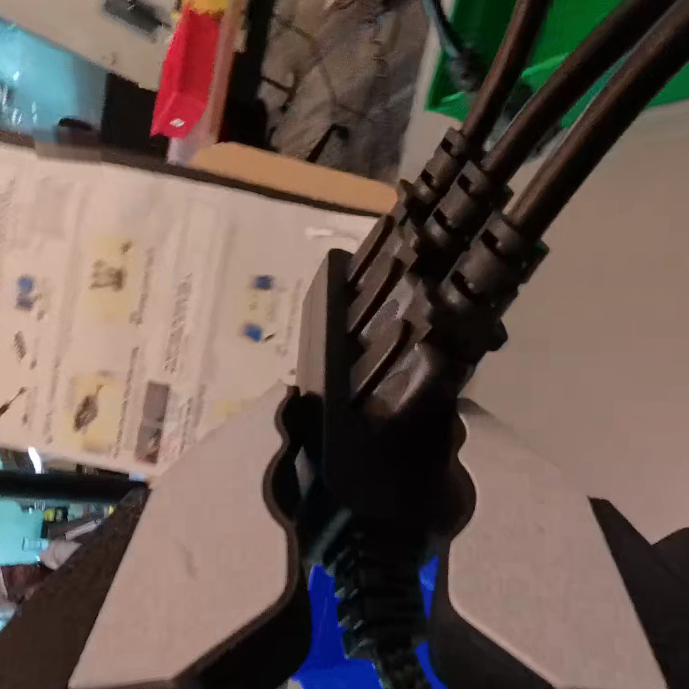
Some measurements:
Query: camera to point (330, 410) distance pls
(Unit: centimetres) Number only.
Result: 11.7
Query: Give me the depth of point (292, 613). (Unit: centimetres) Number only.
Result: 6.6
Query: What's the distance between point (404, 161) and point (685, 323) in centimetres? Number only.
Result: 49.0
Query: depth from camera for point (685, 323)
(Unit: centimetres) Number only.
Result: 35.5
Query: Tell me how far into the scene point (494, 465) sits, measured from the camera. (Unit: centimetres) Number only.
Result: 9.4
Query: In terms of distance to the camera, which is greater: point (404, 161) or point (147, 125)?
Result: point (147, 125)
Query: what is distance of point (337, 488) to the camera
(Unit: centimetres) Number only.
Result: 10.8
